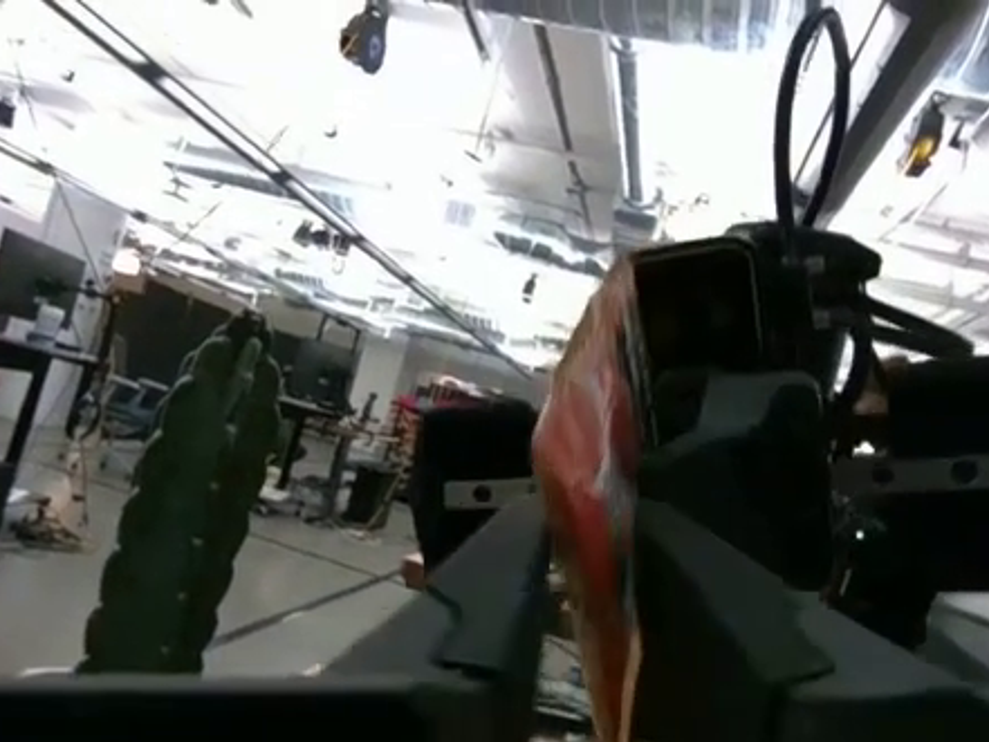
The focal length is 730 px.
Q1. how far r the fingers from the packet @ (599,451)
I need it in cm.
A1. My estimate: 1.8 cm.

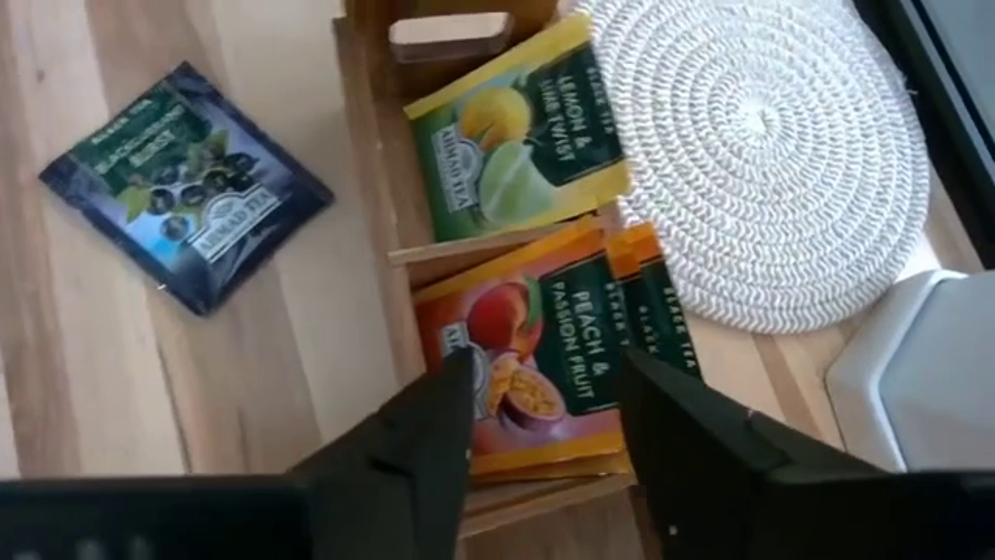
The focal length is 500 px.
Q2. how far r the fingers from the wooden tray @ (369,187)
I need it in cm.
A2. My estimate: 8.1 cm.

